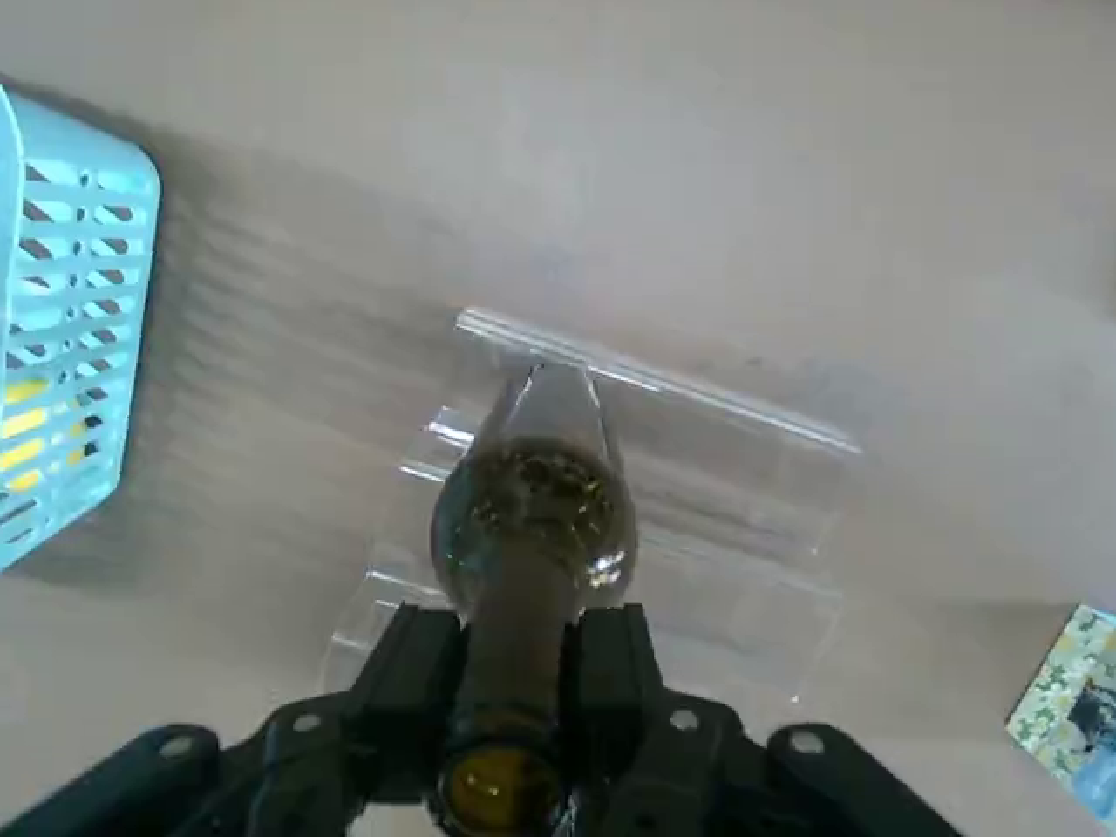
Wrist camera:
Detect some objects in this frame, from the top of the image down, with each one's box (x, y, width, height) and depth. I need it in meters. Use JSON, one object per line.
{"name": "light blue plastic basket", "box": [0, 85, 160, 483], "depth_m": 0.361}
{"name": "yellow object", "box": [0, 378, 85, 114], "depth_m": 0.362}
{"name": "floral patterned box", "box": [1008, 605, 108, 230], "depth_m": 0.498}

